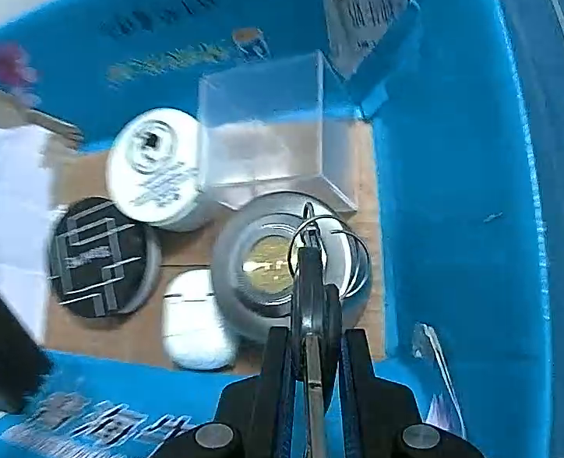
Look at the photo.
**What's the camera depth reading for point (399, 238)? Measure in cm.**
roughly 24.0 centimeters

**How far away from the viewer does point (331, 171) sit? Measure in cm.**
roughly 21.9 centimeters

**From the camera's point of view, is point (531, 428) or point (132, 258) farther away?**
point (132, 258)

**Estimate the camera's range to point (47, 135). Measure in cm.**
roughly 31.5 centimeters

